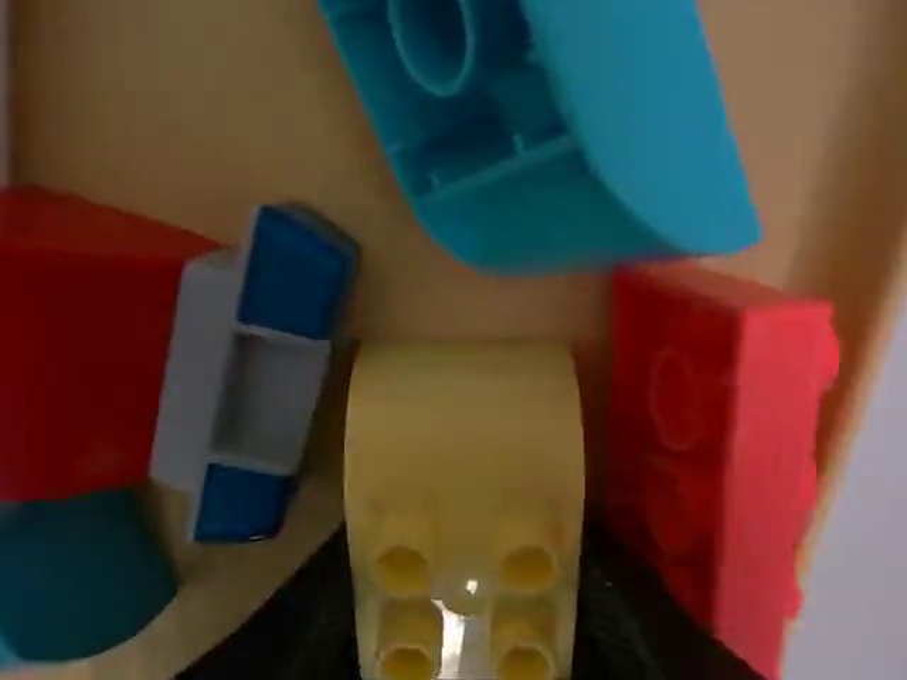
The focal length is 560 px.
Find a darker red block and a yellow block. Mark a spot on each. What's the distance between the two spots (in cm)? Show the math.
Darker red block: pixel (85, 349), depth ~ 6.7 cm
Yellow block: pixel (466, 431), depth ~ 7.5 cm
Offset in the image plane ~ 4.8 cm
Depth offset = 7.5 - 6.7 = 0.8 cm
Total distance = sqrt(offset in the image plane**2 + depth offset**2) = sqrt(4.8**2 + 0.8**2) = 4.9 cm
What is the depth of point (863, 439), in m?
0.096
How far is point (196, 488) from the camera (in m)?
0.078
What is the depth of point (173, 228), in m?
0.082
